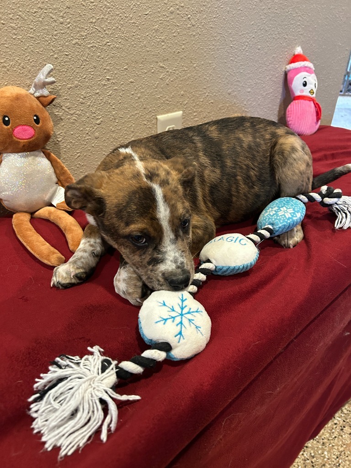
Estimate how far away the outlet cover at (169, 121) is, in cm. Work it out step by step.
Edge pixels: (156, 124), (182, 119)
True span ≈ 7.2 cm
Span in pixels = √((182 − 156)² + (124 − 119)²) = 26 px
Focal length ≈ 340 px
Distance from the camera = focal length × true span ÷ span in pixels = 340 × 7.2 ÷ 26 = 94.2 cm
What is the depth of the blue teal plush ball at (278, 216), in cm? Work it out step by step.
Edge pixels: (257, 229), (304, 205)
True span ≈ 9.7 cm
Span in pixels = √((304 − 257)² + (229 − 205)²) = 53 px
Distance from the camera = focal length × true span ÷ span in pixels = 340 × 9.7 ÷ 53 = 62.2 cm
